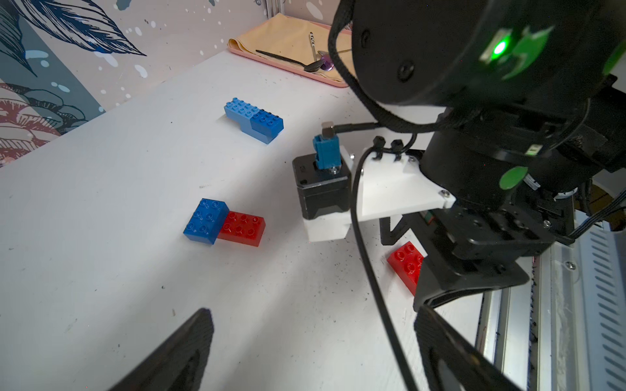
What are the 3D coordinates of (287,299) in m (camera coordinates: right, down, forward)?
(-0.027, 0.116, 0.250)

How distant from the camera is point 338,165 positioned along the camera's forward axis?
118mm

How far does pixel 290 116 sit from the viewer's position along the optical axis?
44.4 centimetres

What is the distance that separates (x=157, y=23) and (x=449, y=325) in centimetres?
73.1

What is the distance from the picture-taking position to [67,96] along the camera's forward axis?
0.433 metres

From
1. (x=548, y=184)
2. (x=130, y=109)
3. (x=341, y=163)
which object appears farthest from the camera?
(x=130, y=109)

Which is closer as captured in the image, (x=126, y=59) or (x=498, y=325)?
(x=498, y=325)

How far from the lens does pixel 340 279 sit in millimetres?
264

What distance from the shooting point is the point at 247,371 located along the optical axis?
214mm

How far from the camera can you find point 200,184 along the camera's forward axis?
34.6 centimetres

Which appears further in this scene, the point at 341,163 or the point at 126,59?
the point at 126,59

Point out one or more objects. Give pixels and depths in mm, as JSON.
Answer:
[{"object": "blue brick", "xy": [204, 219], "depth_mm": 270}]

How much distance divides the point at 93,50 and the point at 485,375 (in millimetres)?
697

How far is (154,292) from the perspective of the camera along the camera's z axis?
0.255m

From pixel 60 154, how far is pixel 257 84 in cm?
38.2

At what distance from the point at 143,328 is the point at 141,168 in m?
0.240

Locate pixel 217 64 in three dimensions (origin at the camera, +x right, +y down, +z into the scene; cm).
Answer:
(-24.4, -31.0, 57.2)

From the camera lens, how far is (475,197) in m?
0.127
